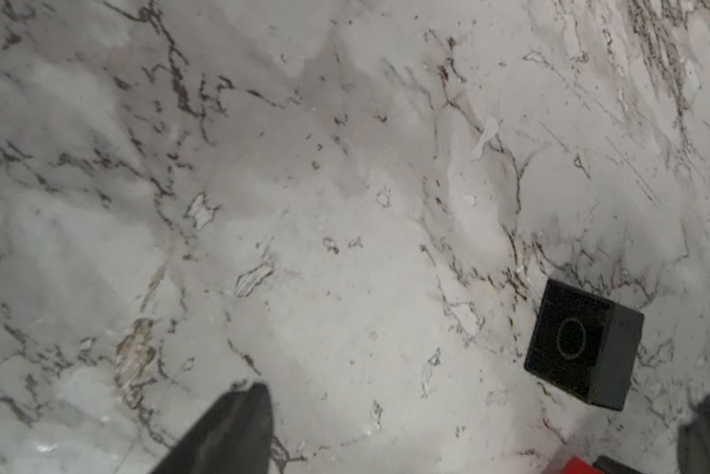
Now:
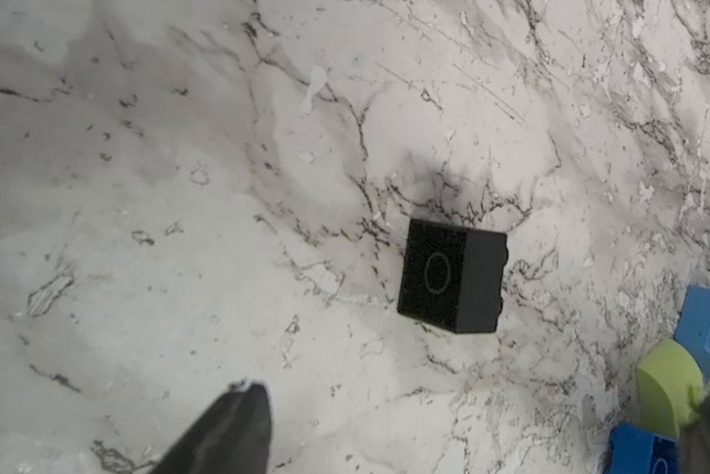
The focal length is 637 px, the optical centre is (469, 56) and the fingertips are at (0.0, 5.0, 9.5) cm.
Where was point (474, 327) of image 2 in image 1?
[604, 401]
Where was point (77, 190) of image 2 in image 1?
[289, 190]
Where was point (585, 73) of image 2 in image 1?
out of view
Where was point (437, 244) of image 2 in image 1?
[573, 309]
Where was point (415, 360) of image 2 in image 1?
[532, 420]
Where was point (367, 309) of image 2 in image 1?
[498, 358]
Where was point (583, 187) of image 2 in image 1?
[706, 283]
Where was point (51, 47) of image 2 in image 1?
[292, 61]
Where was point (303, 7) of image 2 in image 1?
[488, 59]
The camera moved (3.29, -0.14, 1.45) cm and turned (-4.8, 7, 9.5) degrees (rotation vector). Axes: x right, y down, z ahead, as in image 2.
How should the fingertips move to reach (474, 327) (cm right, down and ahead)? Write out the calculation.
Same point in image 1: (604, 401)
Lens distortion: small
Corrected for the turn = (604, 401) rotated by (4.8, -7, -9.5) degrees = (568, 310)
Shift in x = 568 - 474 = 94 px
Pixels from centre = 568 - 469 = 99 px
Depth = (focal length · move right - pixels from centre · move ahead) / shift = (637 · 3.29 - 99 · 1.45) / 94 = (2095.73 - 143.55) / 94 = 1952.18 / 94 = 20.8 cm
Right of the camera ≈ 0.1 cm
Down from the camera ≈ 8.3 cm
Offset = (right, down, depth) - fingertips = (0.1, 8.3, 20.8) - (0.0, 5.0, 9.5) = (0.1, 3.3, 11.3) cm
Between the fingers? no
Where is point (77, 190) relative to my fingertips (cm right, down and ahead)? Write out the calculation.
Same point in image 1: (289, 190)
Lens distortion: small
Corrected for the turn = (289, 190) rotated by (4.8, -7, -9.5) degrees = (227, 175)
Shift in x = 227 - 77 = 150 px
Pixels from centre = 227 - 469 = -242 px
Depth = (focal length · move right - pixels from centre · move ahead) / shift = (637 · 3.29 - (-242) · 1.45) / 150 = (2095.73 - (-350.9)) / 150 = 2446.63 / 150 = 16.3 cm
Right of the camera ≈ -10.1 cm
Down from the camera ≈ 3.2 cm
Offset = (right, down, depth) - fingertips = (-10.1, 3.2, 16.3) - (0.0, 5.0, 9.5) = (-10.1, -1.8, 6.8) cm
Between the fingers? no
